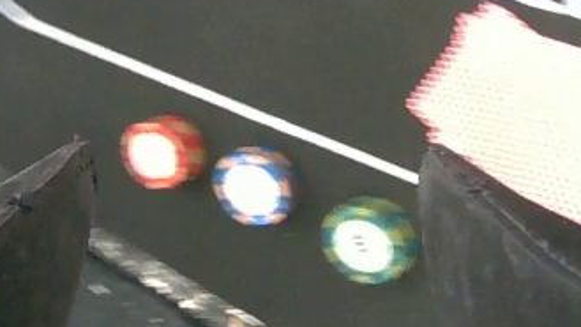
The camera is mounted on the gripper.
> Looking through the camera, which side of the blue-and-white chip at (x=253, y=177) does the red chip at (x=163, y=149) not sit on, right or left?
Right.
> Would nudging the camera leftward bring the red chip at (x=163, y=149) closer to the middle of the view?
Yes.
> If the blue-and-white chip at (x=253, y=177) and the green chip at (x=371, y=243) are sorted by x with reverse=True, which ends up last, the blue-and-white chip at (x=253, y=177) or the green chip at (x=371, y=243)?
The blue-and-white chip.
